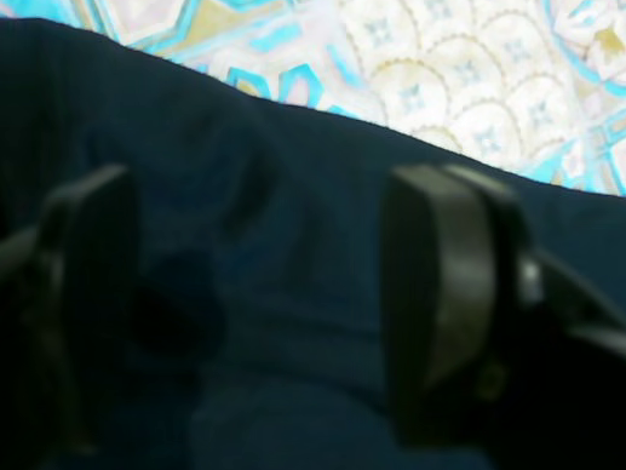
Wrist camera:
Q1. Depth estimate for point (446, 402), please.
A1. Depth: 4 inches.

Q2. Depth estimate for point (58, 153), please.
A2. Depth: 8 inches.

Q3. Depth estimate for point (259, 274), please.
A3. Depth: 9 inches.

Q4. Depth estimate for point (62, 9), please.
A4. Depth: 8 inches.

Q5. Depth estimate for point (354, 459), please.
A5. Depth: 9 inches.

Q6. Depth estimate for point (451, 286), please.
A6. Depth: 3 inches.

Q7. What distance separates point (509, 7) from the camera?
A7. About 11 inches from the camera.

